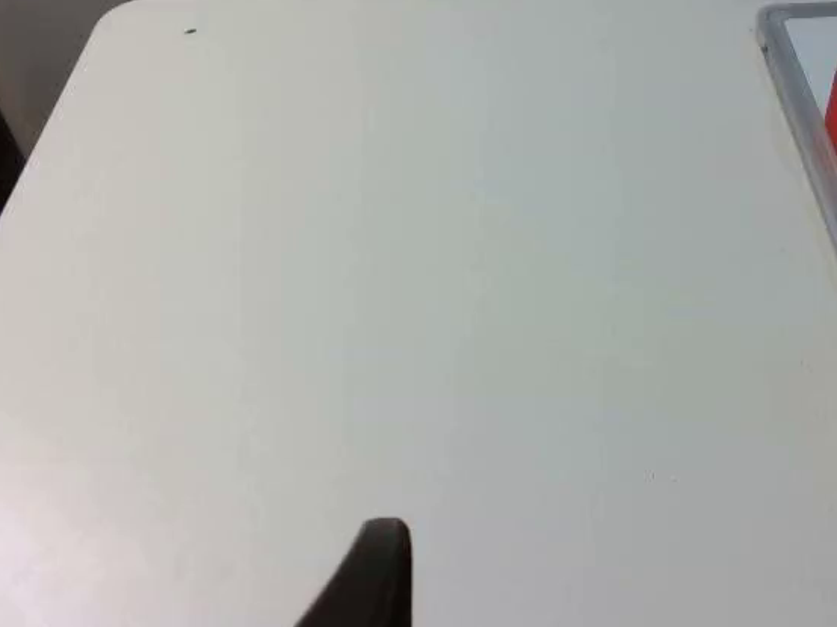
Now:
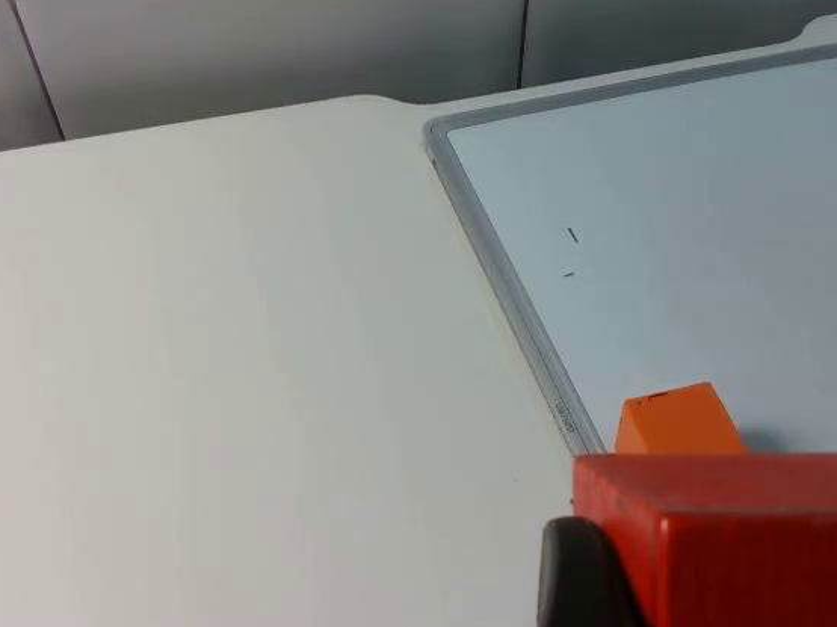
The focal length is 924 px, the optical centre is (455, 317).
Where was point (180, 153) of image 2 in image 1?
[505, 9]
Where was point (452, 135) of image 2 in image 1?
[790, 23]
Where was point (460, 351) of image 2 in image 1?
[760, 227]
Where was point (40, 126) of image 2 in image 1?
out of view
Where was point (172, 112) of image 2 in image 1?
out of view
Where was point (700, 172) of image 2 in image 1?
out of view
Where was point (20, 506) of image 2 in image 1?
[313, 281]
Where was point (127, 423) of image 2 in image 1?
[417, 232]
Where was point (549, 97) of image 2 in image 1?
out of view
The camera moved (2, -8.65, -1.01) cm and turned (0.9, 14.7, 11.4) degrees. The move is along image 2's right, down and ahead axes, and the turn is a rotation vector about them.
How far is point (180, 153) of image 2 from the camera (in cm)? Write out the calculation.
Match in image 1: (505, 9)
Lens distortion: small
Without the rotation = (505, 9) rotated by (-0.9, -14.7, -11.4) degrees = (204, 37)
Parallax in y = 37 - 153 = -116 px
Pixels from centre = 37 - 317 = -280 px
Depth = (focal length · move down - pixels from centre · move ahead) / parallax = (924 · (-8.65) - (-280) · (-1.01)) / (-116) = (-7992.6 - 282.8) / (-116) = -8275.4 / (-116) = 71.3 cm
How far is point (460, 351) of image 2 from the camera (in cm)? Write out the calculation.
Match in image 1: (760, 227)
Lens distortion: small
Without the rotation = (760, 227) rotated by (-0.9, -14.7, -11.4) degrees = (493, 213)
Parallax in y = 213 - 351 = -138 px
Pixels from centre = 213 - 317 = -104 px
Depth = (focal length · move down - pixels from centre · move ahead) / parallax = (924 · (-8.65) - (-104) · (-1.01)) / (-138) = (-7992.6 - 105.04) / (-138) = -8097.64 / (-138) = 58.7 cm
